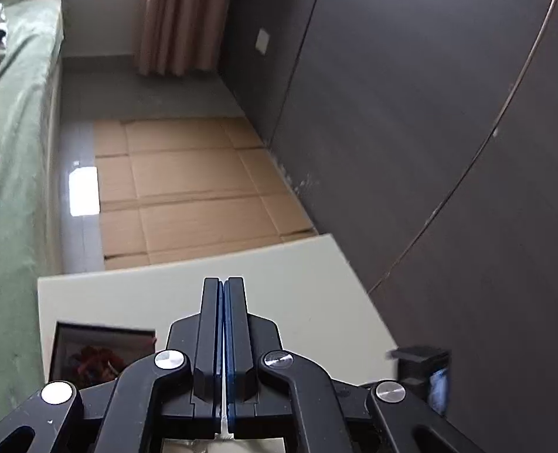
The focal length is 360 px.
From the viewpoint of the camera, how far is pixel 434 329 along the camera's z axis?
0.817 meters

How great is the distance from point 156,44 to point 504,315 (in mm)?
1647

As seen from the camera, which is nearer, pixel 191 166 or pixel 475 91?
pixel 475 91

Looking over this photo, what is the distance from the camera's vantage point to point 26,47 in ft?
2.406

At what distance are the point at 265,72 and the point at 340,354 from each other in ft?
3.985

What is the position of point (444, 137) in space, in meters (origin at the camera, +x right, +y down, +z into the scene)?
(0.377, -0.187, 0.732)

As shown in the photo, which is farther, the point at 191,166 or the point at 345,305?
the point at 191,166

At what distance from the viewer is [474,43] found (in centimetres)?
60.3

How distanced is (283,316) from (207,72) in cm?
167.1

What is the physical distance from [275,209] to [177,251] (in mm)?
383

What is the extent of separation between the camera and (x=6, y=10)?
86.3 centimetres

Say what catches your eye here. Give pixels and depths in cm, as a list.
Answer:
- table (124, 296): 40.9 cm
- box (93, 350): 33.5 cm

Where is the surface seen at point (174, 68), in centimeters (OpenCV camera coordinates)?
(-48.3, -75.9, 155.6)

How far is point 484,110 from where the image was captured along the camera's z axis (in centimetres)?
62.8

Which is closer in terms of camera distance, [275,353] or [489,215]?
[275,353]

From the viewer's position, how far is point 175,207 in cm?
111.4

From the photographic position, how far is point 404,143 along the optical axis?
2.766ft

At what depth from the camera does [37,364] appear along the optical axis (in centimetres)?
31.5
